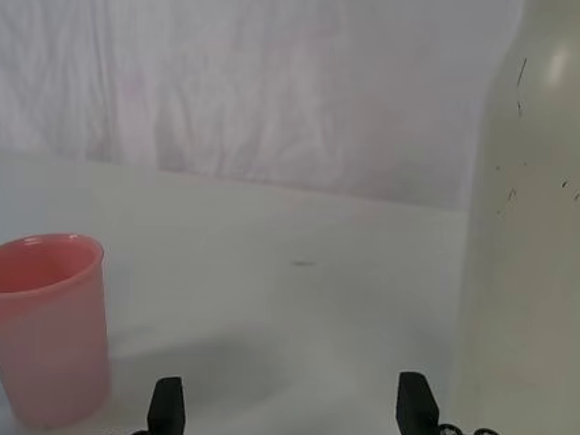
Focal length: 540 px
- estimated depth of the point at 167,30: 68 centimeters.
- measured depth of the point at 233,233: 50 centimeters.
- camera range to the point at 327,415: 28 centimeters.
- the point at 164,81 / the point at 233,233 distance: 31 centimeters.
